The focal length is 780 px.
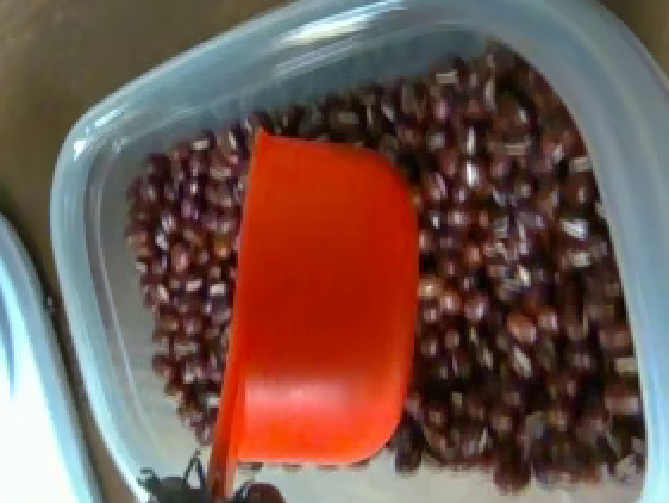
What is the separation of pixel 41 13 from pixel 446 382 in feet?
0.832

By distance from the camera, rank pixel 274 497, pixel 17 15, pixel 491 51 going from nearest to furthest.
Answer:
pixel 274 497 < pixel 491 51 < pixel 17 15

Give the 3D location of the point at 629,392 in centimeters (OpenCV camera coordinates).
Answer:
(5.2, 2.5, 14.7)

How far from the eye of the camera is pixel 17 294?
345 millimetres

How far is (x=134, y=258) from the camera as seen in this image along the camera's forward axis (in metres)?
0.219

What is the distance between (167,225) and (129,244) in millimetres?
16

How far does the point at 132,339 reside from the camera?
0.218m

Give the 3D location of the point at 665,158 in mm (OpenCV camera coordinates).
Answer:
(45, -13, 112)

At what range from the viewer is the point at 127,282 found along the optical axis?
218 mm

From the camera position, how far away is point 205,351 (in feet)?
0.688

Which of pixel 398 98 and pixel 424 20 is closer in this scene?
pixel 424 20

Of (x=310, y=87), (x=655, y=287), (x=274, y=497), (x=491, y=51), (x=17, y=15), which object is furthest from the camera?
(x=17, y=15)

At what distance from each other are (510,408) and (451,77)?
68 mm

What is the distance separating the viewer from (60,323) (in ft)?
1.190

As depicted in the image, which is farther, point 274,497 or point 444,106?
point 444,106

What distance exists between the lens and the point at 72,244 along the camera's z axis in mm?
209

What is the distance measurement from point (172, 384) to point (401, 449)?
0.233 ft

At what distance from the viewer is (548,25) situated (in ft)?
0.376

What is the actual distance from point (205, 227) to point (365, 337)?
84 millimetres

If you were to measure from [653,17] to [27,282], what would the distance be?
11.19 inches

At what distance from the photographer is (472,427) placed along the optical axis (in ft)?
0.561

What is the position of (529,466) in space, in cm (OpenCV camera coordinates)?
(3.9, 4.3, 16.3)

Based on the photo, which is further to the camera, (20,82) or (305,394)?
(20,82)
